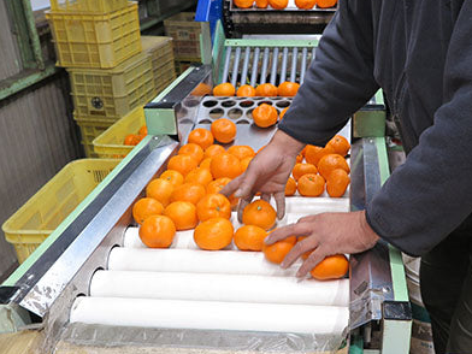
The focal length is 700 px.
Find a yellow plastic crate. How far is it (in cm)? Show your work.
Location: (54, 204)
Edges: (11, 243), (114, 159)
Apparent size = √((114 - 11)² + (243 - 159)²) = 133 px
Actual size ≈ 38.7 cm
Distance = focal length · actual size / apparent size = 700 · 38.7 / 133 = 203.7 cm
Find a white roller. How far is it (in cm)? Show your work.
Location: (210, 314)
Edges: (70, 312), (347, 319)
Apparent size = √((347 - 70)² + (319 - 312)²) = 277 px
Actual size ≈ 47.7 cm
Distance = focal length · actual size / apparent size = 700 · 47.7 / 277 = 120.5 cm
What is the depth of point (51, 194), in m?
2.012
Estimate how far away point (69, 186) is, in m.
2.142
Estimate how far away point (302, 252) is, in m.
1.211
